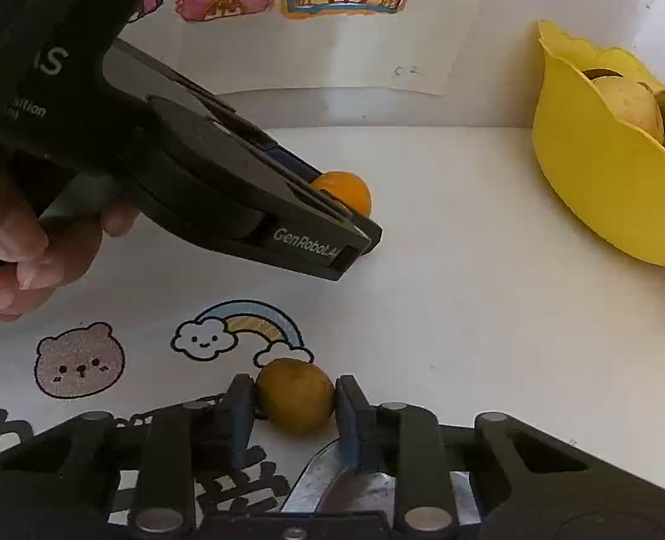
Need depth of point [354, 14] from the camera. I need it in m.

Approx. 0.232 m

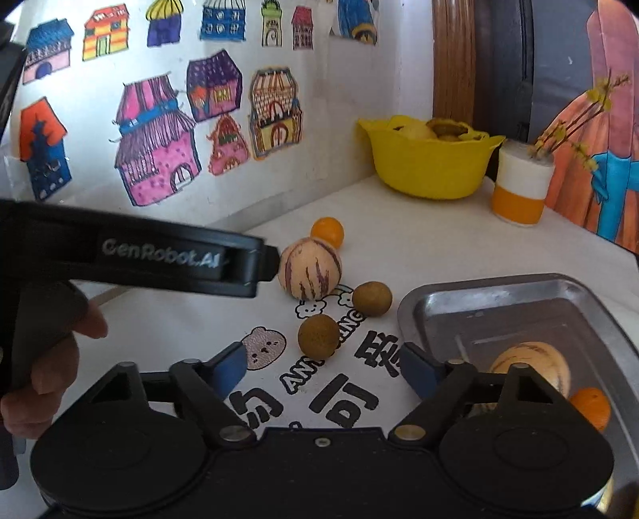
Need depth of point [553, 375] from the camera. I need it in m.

Approx. 0.108 m

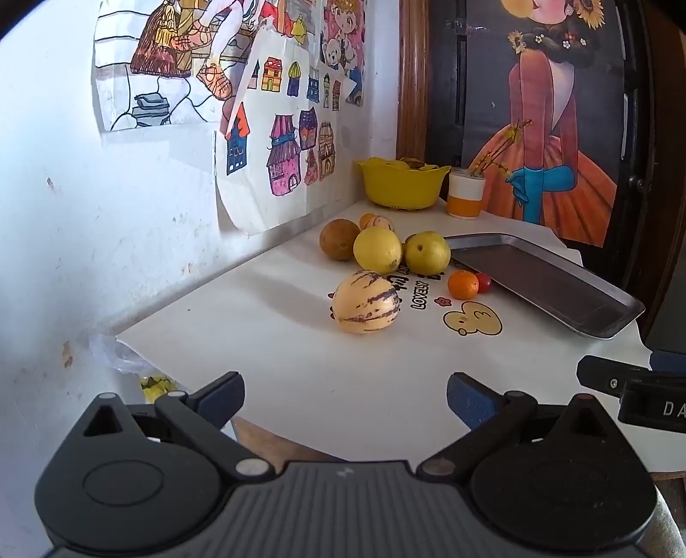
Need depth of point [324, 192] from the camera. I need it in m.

Approx. 0.529 m

